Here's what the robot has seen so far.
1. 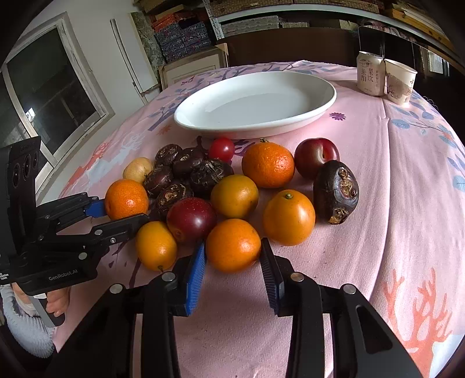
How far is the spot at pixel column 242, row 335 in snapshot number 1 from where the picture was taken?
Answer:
0.089 metres
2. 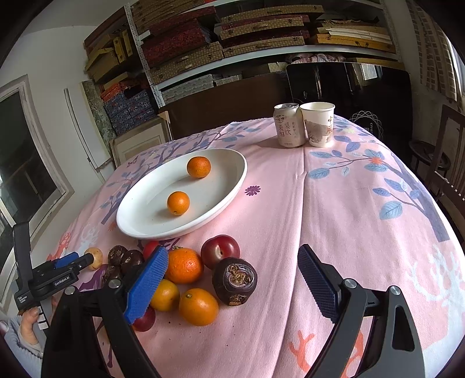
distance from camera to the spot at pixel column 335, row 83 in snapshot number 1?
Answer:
0.285 metres
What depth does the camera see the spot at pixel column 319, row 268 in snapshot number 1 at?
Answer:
0.105 metres
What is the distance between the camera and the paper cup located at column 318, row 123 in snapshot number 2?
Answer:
0.294 metres
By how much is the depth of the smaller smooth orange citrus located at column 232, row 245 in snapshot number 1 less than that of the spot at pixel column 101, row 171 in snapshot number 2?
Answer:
1.139 metres
